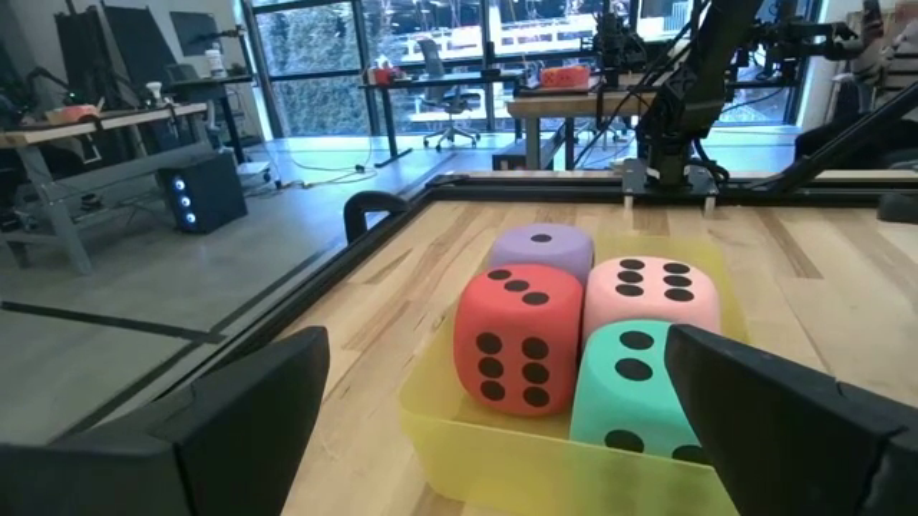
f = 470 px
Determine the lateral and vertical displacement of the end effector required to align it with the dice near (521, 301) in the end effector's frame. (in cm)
The in-plane displacement from the gripper axis to the dice near (521, 301) amounts to 2.6 cm right and 6.7 cm down.
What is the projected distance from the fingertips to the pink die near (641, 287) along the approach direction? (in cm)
17.8 cm in the pointing direction.
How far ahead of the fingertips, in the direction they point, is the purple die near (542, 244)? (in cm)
26.1 cm ahead.
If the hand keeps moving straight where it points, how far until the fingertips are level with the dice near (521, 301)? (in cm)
Approximately 17.0 cm.
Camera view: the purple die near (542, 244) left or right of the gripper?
For the purple die near (542, 244), it's right.
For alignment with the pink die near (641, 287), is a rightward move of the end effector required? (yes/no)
yes
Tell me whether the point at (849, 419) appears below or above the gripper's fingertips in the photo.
In the photo, the point at (849, 419) is below the gripper's fingertips.
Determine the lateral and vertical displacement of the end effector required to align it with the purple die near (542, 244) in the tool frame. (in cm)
It's 5.4 cm right and 5.8 cm down in the gripper's frame.
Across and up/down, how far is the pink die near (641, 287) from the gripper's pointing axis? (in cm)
The in-plane displacement from the gripper axis to the pink die near (641, 287) amounts to 10.4 cm right and 6.1 cm down.
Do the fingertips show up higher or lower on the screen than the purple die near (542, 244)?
In the photo, the fingertips appear lower than the purple die near (542, 244).
